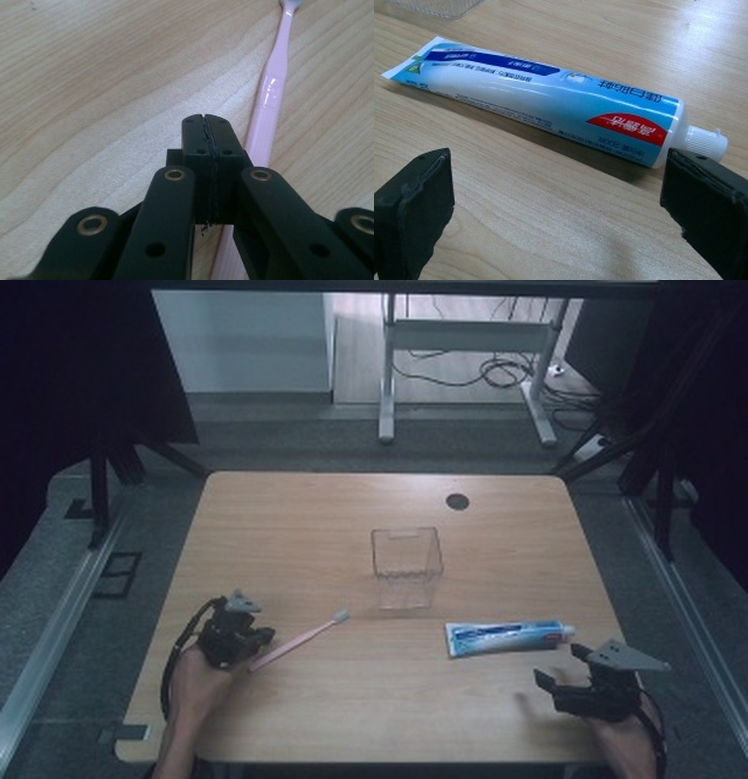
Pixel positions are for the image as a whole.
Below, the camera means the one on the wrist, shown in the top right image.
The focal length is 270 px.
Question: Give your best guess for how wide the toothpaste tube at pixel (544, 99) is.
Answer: 1.4 inches

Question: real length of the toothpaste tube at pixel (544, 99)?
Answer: 8.2 inches

